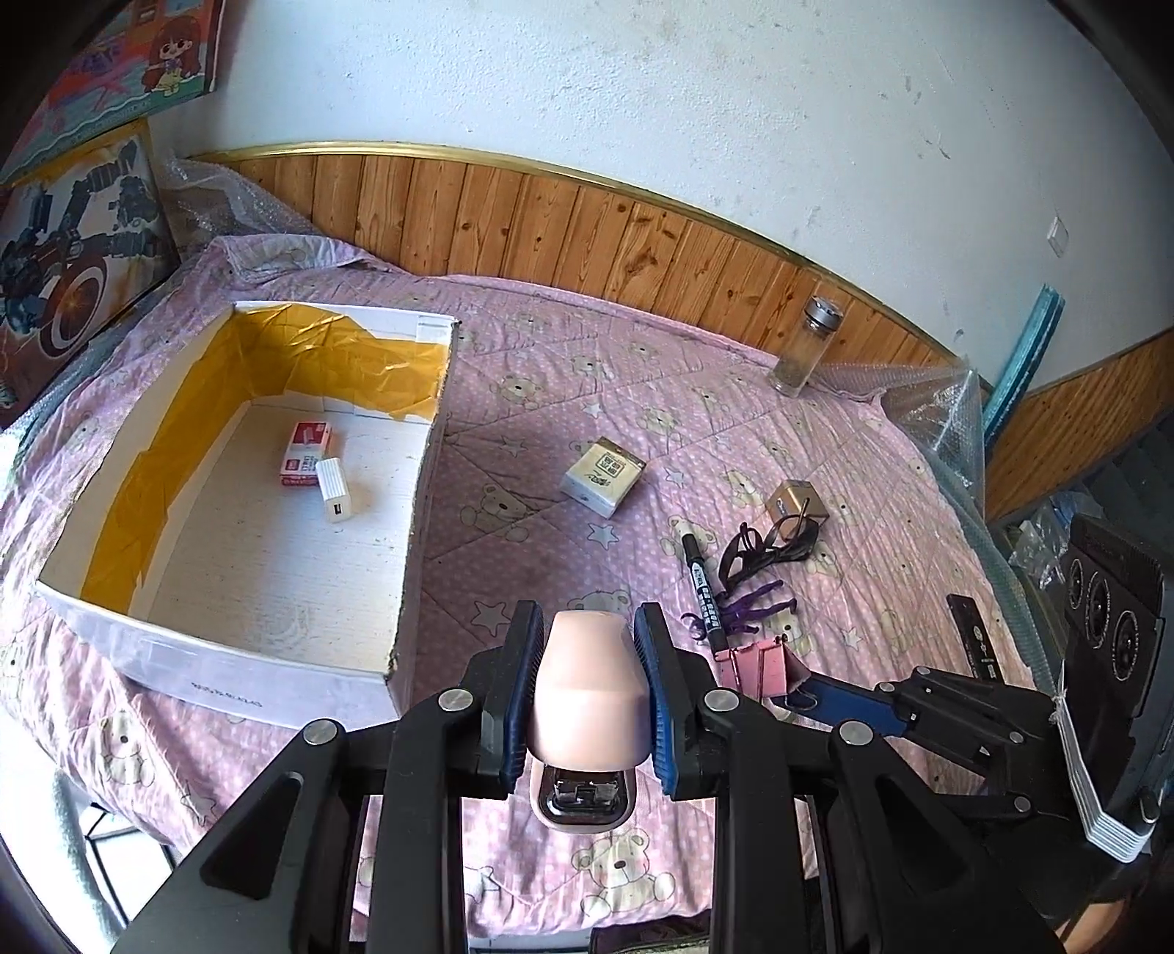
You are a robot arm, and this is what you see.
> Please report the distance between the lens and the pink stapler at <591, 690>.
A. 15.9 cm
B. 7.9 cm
B
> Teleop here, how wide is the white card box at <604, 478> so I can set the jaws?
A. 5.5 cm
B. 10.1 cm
A
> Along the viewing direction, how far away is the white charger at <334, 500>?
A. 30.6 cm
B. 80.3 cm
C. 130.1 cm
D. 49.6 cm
A
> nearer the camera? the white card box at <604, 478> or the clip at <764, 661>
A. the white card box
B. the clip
B
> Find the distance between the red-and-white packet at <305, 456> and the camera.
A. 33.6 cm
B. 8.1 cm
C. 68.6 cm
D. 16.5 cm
A
